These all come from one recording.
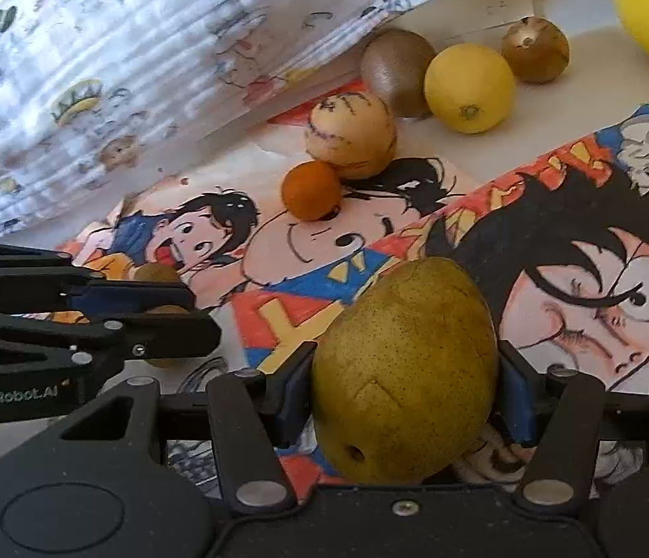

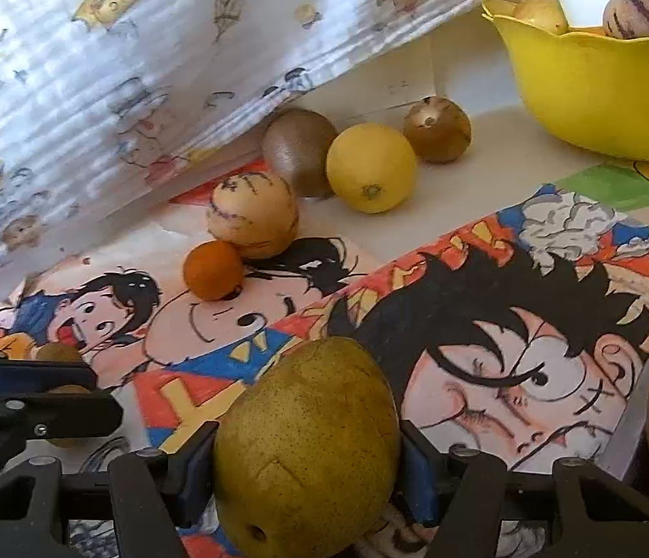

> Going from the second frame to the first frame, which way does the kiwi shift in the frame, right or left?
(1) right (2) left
(1)
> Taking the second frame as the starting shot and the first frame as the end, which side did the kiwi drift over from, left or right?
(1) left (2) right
(1)
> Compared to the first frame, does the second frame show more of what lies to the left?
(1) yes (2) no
(2)
